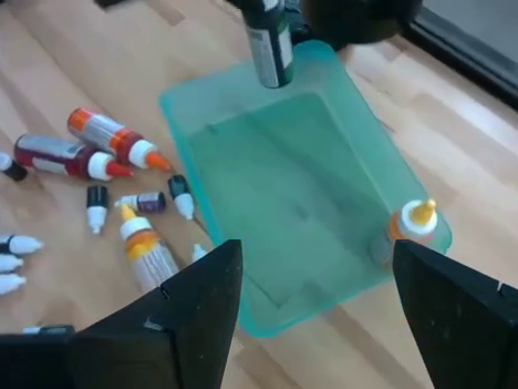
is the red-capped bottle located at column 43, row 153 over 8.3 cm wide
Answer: no
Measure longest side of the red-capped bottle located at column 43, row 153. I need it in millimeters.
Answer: 115 mm
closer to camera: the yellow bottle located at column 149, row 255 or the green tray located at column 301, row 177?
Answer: the yellow bottle
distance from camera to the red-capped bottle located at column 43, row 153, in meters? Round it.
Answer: 0.36 m
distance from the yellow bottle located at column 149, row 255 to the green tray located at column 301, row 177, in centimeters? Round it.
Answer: 17 cm
